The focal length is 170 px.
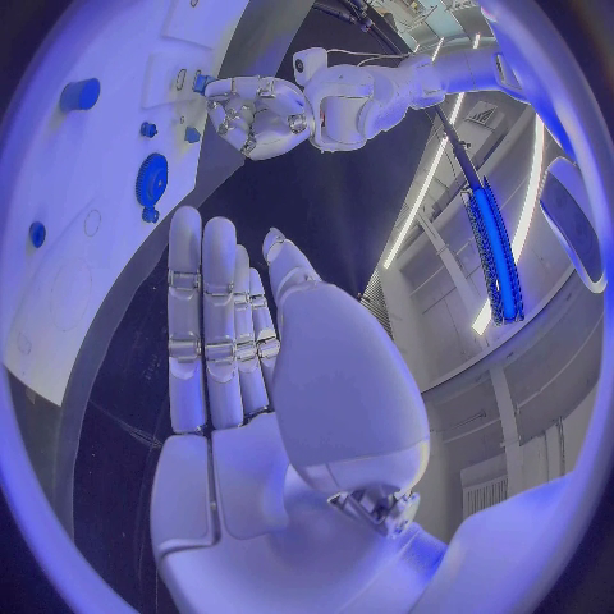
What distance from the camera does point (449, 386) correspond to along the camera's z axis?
136.2 cm

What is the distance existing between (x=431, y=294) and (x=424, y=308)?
23.5cm

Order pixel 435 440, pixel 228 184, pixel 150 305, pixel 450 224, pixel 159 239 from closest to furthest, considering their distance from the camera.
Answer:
pixel 159 239 → pixel 150 305 → pixel 228 184 → pixel 435 440 → pixel 450 224

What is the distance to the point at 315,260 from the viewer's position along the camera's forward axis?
4.068 feet

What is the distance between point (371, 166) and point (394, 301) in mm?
1619

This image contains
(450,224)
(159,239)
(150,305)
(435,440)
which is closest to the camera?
(159,239)

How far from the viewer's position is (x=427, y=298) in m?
2.48

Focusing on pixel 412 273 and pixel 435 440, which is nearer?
pixel 435 440

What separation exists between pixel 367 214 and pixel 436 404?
1.84 m

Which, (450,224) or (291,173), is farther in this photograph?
(450,224)

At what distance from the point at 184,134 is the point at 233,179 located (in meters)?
0.78

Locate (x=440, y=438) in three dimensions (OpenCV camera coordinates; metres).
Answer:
(1.684, 1.276, 1.452)

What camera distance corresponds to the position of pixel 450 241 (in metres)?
2.10

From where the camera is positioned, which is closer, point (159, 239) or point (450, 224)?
point (159, 239)

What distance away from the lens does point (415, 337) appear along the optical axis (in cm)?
212.7

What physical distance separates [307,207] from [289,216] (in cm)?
12.7

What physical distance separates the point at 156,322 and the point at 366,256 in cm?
142.3

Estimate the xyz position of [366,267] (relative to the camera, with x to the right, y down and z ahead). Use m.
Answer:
(0.535, -0.256, 1.355)

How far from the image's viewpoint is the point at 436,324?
225.8 centimetres

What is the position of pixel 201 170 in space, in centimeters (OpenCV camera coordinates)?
(-23.1, -25.2, 31.4)

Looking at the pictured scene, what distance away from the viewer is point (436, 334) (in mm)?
2217

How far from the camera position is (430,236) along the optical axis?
207.0 centimetres

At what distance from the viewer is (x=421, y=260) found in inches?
103.37
